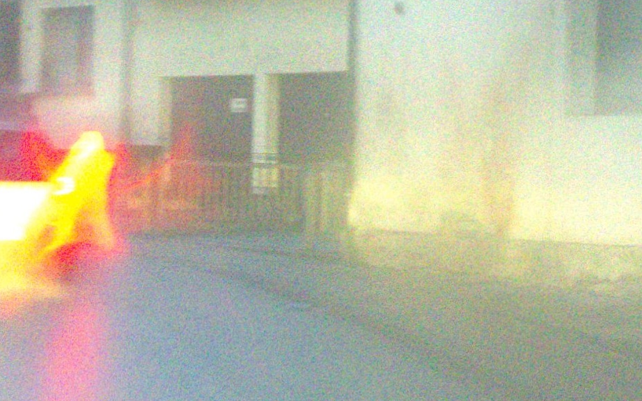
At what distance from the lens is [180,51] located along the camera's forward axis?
114 feet

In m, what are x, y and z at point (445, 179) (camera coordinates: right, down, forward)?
(1.14, -0.20, 21.90)

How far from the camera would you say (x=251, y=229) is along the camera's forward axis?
29322 millimetres

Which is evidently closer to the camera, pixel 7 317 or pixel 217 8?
pixel 7 317

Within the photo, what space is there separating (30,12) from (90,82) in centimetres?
224

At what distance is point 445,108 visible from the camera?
21.9m

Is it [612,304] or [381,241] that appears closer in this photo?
[612,304]

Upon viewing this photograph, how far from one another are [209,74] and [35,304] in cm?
1475

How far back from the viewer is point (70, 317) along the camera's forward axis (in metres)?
19.7

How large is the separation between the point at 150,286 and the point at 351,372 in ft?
20.3

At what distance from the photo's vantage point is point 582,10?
65.1 feet

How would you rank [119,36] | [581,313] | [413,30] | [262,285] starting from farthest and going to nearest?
1. [119,36]
2. [413,30]
3. [262,285]
4. [581,313]

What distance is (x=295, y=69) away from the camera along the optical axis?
1294 inches

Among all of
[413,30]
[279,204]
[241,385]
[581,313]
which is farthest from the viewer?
[279,204]

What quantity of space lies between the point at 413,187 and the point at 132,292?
3611mm

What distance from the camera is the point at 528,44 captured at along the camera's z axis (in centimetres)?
2060

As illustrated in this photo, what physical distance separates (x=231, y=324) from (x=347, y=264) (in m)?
6.25

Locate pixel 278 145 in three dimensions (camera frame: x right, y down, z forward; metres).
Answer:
(-0.59, -0.75, 33.05)

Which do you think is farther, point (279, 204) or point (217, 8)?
point (217, 8)

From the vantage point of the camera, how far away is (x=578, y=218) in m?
19.8

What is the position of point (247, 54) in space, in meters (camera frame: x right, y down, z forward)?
(-1.03, -2.05, 33.66)

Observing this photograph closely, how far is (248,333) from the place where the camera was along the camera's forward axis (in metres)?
16.8

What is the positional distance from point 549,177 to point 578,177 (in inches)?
17.2
